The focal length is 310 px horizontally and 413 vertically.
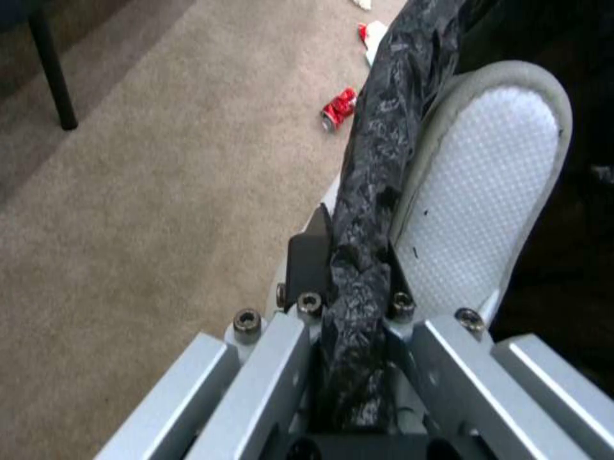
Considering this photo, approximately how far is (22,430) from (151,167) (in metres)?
0.331

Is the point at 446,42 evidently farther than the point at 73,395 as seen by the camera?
No

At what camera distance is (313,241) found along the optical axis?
12.0 centimetres

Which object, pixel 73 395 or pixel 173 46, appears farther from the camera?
pixel 173 46

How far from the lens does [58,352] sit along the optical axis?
1.286ft

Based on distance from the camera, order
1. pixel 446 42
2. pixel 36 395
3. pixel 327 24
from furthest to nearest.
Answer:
1. pixel 327 24
2. pixel 36 395
3. pixel 446 42

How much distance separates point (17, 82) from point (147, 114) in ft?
0.696

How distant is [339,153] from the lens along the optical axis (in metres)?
0.751

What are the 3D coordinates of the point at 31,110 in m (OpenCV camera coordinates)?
(-0.475, -0.155, 0.539)

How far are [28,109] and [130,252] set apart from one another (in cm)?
28.7

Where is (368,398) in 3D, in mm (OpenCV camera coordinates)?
(17, 34, 84)

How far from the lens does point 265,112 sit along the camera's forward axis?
2.387 ft

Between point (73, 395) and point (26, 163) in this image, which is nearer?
point (73, 395)

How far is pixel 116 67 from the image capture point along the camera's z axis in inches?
25.57

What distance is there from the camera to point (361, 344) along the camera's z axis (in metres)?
0.086

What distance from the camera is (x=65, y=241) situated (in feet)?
1.495

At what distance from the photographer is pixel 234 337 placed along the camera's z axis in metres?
0.094

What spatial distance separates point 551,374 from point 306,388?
0.060 m

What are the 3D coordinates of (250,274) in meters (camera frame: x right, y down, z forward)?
(-0.093, 0.057, 0.524)

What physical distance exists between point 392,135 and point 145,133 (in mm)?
595

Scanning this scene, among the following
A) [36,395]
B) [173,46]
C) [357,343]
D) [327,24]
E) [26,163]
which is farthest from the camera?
[327,24]

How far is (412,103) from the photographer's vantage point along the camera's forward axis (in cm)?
11.3

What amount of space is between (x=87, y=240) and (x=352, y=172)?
49.7 centimetres
